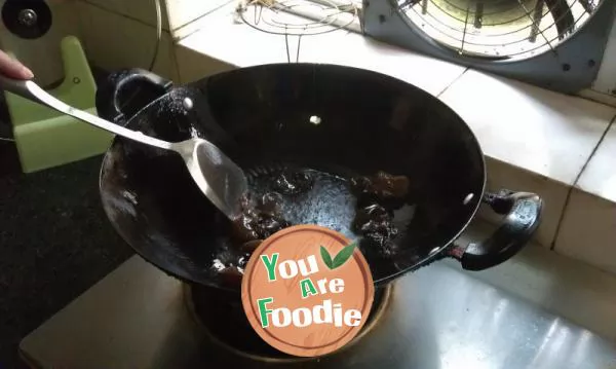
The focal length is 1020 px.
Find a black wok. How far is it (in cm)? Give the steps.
Position in the image: (297, 141)
Edges: (109, 150), (540, 199)
Size in pixels = √((540 - 109)² + (199 - 150)²) = 434 px
Physical size ≈ 42.9 cm
Distance from the camera = focal length · physical size / size in pixels = 1020 · 42.9 / 434 = 100.8 cm
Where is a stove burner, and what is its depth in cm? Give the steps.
Position in the image: (238, 328)
Edges: (195, 320), (374, 326)
Size in pixels = √((374 - 195)² + (326 - 320)²) = 179 px
Physical size ≈ 16.6 cm
Distance from the camera = focal length · physical size / size in pixels = 1020 · 16.6 / 179 = 94.6 cm
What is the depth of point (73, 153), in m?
1.284
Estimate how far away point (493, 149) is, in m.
1.081
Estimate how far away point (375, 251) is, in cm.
95.5
